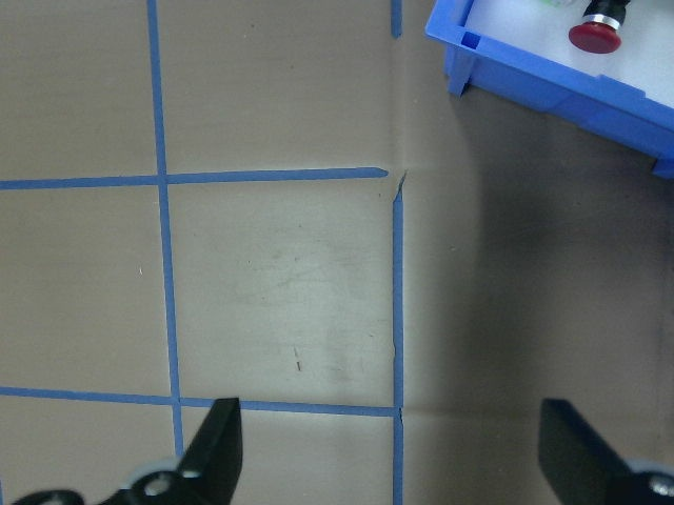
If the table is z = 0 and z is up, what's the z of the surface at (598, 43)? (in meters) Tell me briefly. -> Relative to the table, the height of the surface at (598, 43) is 0.025 metres.
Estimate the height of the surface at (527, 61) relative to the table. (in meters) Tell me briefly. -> Relative to the table, the height of the surface at (527, 61) is 0.136 metres.
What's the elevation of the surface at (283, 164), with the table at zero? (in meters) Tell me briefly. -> The surface at (283, 164) is 0.000 metres above the table.
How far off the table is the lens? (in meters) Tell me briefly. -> The camera is 0.465 metres above the table.
